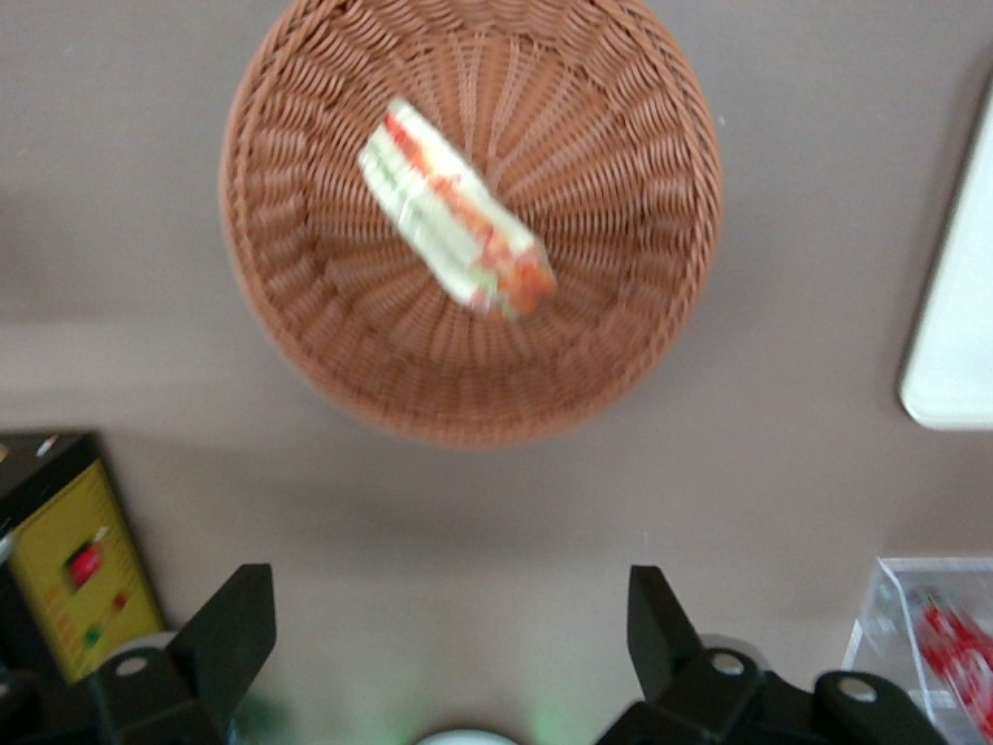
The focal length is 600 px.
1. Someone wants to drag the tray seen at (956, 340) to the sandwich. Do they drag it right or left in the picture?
left
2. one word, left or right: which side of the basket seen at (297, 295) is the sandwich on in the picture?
right
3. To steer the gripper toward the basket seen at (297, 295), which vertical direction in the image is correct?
up
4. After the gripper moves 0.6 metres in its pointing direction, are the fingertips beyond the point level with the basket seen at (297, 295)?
yep
